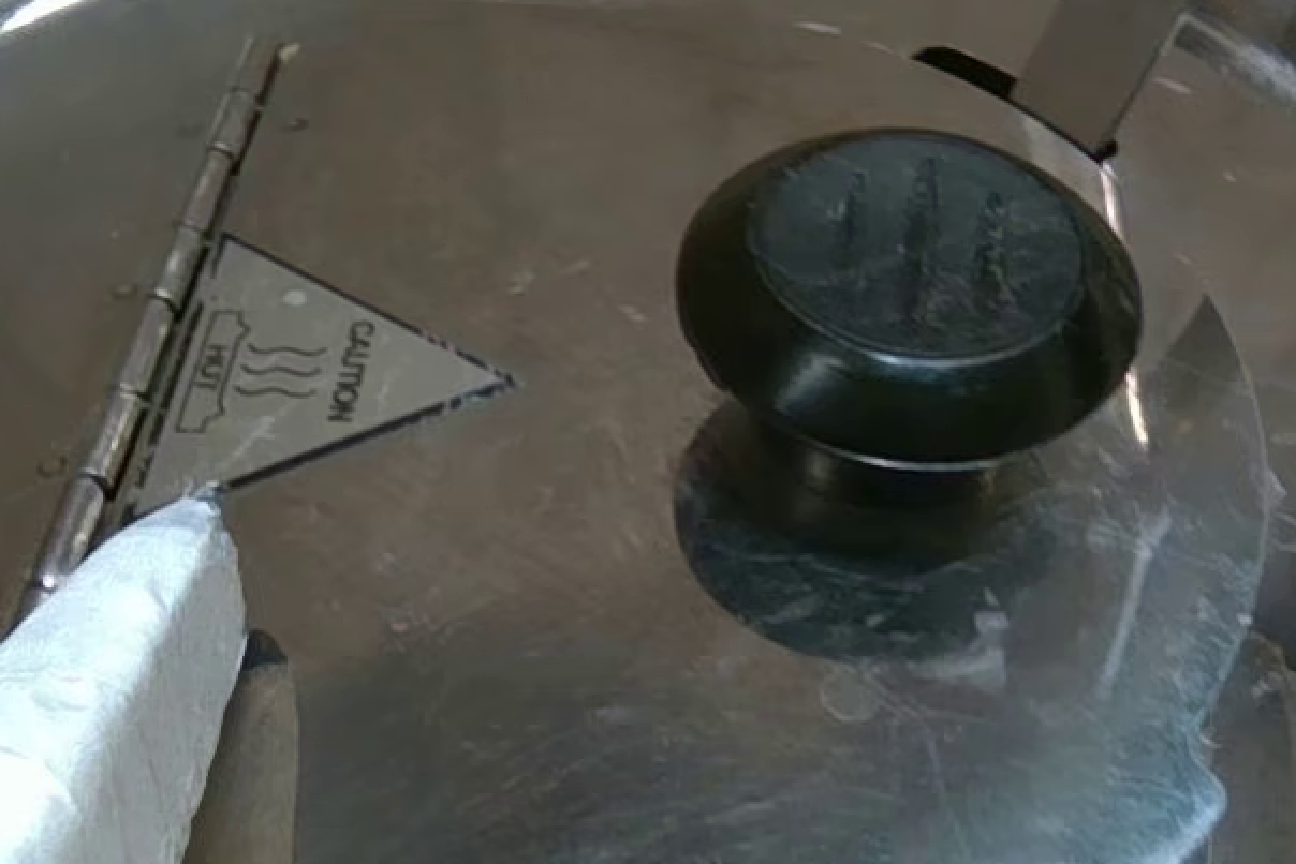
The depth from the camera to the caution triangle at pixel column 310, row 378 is 15 cm.
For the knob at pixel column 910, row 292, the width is 4 cm.
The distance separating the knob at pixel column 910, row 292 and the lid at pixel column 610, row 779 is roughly 5 cm.
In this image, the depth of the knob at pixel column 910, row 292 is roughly 13 cm.
